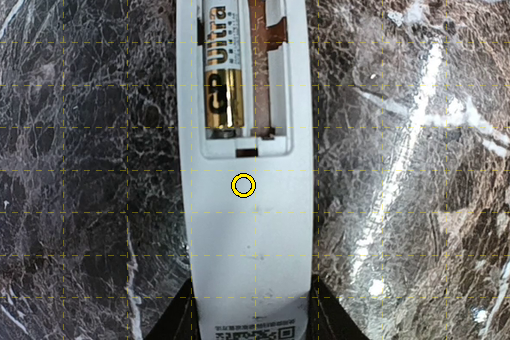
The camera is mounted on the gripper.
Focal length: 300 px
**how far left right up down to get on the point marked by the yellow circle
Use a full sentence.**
To face the point marked by the yellow circle head-on, the hand should translate 0.4 cm to the left and 4.4 cm up.

